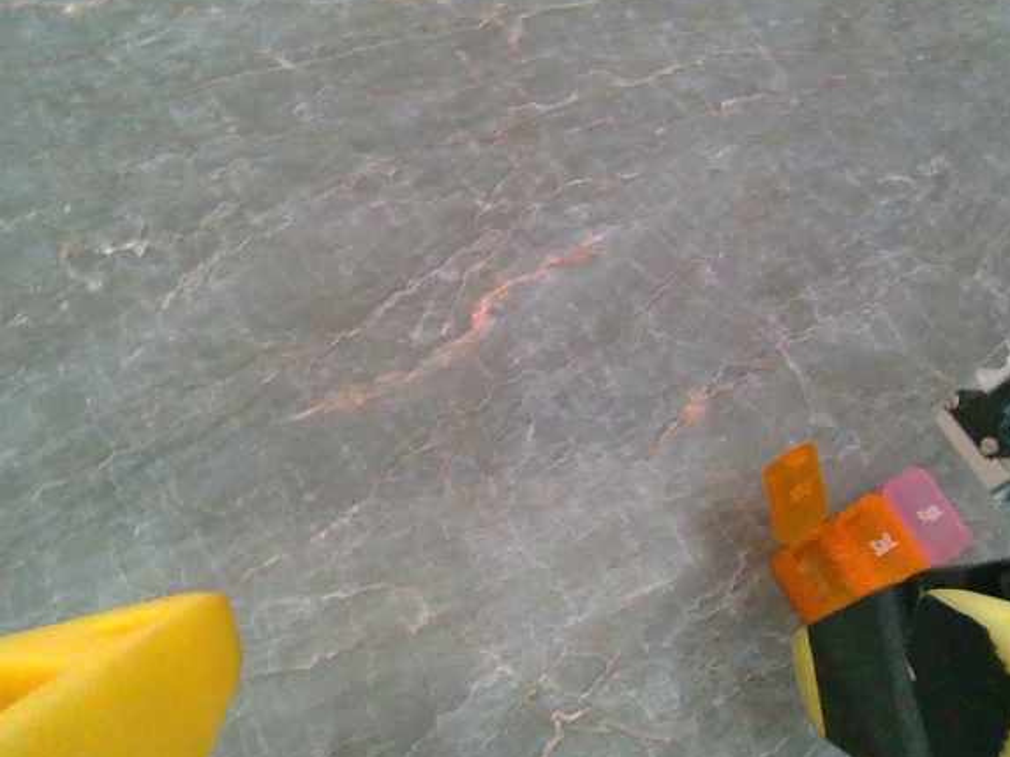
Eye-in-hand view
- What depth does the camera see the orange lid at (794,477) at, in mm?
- Depth: 291 millimeters.
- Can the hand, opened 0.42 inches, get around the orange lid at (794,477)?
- No.
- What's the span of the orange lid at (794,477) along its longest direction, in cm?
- It comes to about 3.7 centimeters.
